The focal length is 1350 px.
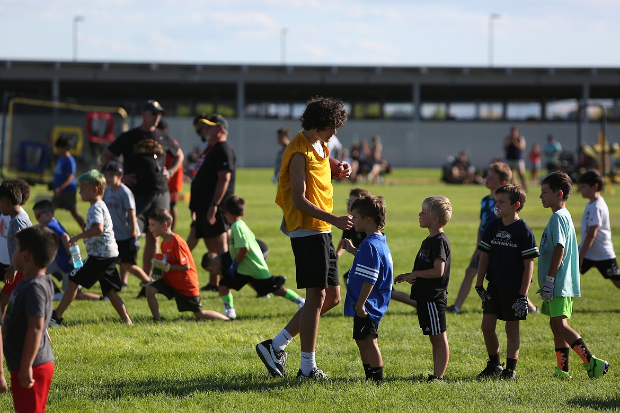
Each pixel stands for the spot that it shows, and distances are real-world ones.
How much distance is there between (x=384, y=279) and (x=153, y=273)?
4617 mm

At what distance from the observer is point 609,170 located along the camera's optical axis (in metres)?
54.4

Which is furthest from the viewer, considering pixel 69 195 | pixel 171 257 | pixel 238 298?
pixel 69 195

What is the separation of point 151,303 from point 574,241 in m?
4.89

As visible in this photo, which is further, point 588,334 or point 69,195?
point 69,195

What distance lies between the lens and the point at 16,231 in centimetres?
1132

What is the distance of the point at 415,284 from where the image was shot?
996 cm

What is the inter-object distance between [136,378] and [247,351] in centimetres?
181

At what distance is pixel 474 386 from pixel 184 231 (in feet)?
57.3

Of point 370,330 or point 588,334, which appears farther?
point 588,334

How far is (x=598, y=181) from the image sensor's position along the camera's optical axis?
44.7ft

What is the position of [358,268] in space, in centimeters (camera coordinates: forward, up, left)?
(941, -43, -34)

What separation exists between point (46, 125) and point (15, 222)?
35996 millimetres

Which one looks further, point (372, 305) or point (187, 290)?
point (187, 290)

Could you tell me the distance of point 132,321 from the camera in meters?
13.6

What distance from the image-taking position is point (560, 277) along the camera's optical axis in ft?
34.3

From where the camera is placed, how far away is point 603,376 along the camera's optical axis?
1035cm

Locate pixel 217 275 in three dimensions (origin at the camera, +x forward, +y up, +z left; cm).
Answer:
(1697, -86, 116)

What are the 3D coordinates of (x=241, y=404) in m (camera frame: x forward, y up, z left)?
(8.81, -1.29, 0.44)

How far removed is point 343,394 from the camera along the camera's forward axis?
29.9 ft

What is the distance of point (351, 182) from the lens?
59500 millimetres

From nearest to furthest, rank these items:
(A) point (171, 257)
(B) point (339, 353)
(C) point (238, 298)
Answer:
1. (B) point (339, 353)
2. (A) point (171, 257)
3. (C) point (238, 298)

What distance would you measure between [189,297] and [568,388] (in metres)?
4.97
